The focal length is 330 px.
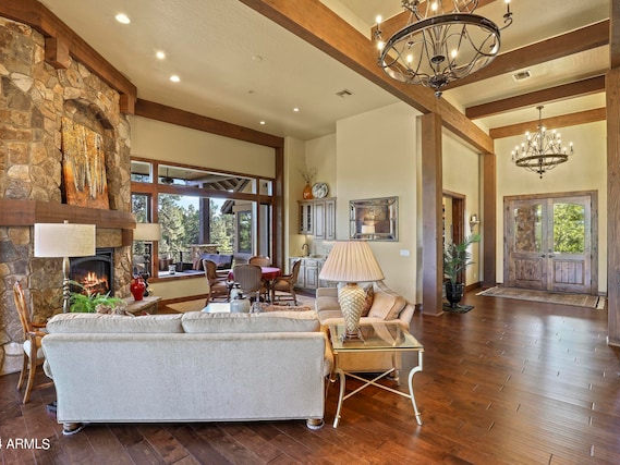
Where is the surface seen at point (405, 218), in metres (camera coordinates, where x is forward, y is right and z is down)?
(6.00, 1.78, -0.26)

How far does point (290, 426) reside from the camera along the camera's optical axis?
2400mm

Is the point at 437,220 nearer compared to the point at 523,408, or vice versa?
the point at 523,408

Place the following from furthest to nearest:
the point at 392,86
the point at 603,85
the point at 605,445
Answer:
the point at 603,85 > the point at 392,86 > the point at 605,445

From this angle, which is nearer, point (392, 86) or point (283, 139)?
point (392, 86)

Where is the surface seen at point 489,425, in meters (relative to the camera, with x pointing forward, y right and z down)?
(2.39, 1.34, 1.44)

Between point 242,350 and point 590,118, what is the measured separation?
8.76m

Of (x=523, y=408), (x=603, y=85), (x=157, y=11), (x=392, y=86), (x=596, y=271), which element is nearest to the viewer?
(x=523, y=408)

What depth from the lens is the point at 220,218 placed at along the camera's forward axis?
8.29m

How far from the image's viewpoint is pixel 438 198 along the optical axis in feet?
18.4

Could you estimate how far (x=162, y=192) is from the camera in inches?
263

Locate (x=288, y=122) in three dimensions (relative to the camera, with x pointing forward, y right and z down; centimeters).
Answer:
(732, -48, -246)

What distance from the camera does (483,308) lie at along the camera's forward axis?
6018mm

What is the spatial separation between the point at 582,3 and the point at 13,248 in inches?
263

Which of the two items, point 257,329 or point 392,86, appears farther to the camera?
point 392,86

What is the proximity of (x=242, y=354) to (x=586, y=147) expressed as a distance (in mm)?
8773

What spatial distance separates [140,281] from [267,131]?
456 cm

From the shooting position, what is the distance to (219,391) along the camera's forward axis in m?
2.31

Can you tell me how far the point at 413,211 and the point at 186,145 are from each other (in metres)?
4.77

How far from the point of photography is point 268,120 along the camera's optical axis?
7182 millimetres

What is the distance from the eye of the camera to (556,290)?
7.55 meters

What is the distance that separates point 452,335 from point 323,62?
167 inches

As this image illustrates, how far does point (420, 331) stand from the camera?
4692mm
